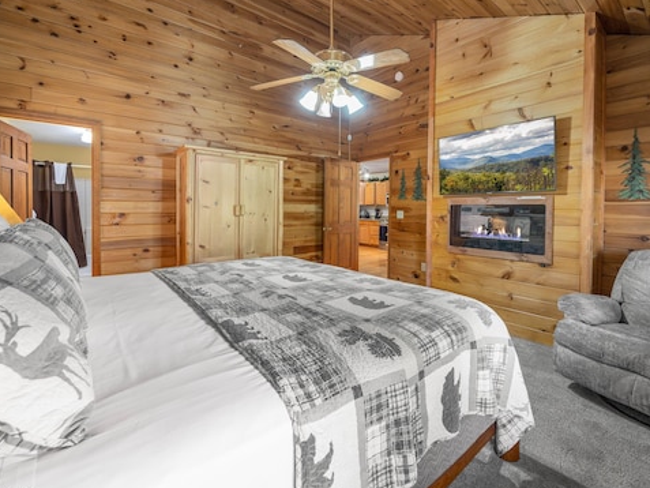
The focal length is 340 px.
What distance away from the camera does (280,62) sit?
479 centimetres

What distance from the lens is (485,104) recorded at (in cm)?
336

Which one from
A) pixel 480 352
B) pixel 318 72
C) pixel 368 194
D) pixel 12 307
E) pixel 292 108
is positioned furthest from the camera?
pixel 368 194

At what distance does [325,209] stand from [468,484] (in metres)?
4.18

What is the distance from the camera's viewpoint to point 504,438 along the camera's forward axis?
1.58 metres

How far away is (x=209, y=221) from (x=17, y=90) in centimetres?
203

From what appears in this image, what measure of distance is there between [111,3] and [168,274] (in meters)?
3.25

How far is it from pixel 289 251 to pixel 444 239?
2.30m

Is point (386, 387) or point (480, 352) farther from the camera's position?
point (480, 352)

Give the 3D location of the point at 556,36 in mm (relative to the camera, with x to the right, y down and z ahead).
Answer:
(2081, -1865, 2878)

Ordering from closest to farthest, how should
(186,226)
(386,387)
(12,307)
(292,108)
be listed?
(12,307) < (386,387) < (186,226) < (292,108)

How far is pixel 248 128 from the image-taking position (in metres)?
4.61

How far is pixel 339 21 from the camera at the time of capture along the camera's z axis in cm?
491

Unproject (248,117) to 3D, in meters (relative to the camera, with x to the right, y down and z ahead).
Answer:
(-1.01, -1.70, 4.60)

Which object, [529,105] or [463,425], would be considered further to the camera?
[529,105]

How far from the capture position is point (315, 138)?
17.4 ft

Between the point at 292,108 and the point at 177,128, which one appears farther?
the point at 292,108

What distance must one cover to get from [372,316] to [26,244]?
4.13 feet

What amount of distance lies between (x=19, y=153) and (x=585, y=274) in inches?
221

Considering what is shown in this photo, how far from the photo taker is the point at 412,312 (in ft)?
4.68

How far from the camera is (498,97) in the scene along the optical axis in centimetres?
327

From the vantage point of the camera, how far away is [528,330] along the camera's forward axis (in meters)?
3.19

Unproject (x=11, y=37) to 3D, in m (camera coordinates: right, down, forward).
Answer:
(-2.84, -1.89, 3.23)
